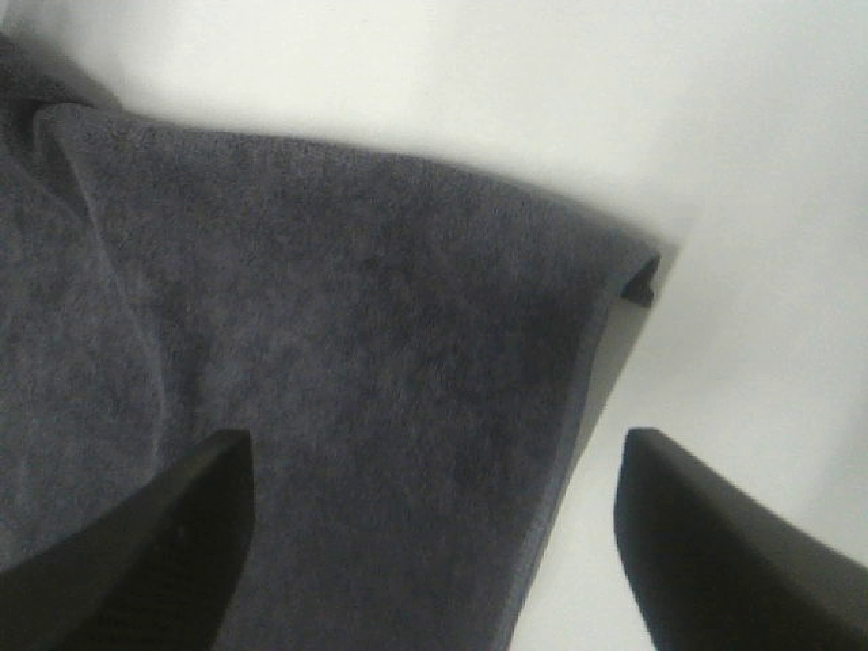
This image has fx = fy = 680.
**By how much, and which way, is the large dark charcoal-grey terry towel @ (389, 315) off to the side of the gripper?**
left: 13 mm

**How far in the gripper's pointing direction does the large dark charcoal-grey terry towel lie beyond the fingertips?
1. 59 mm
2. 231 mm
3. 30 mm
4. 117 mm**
4

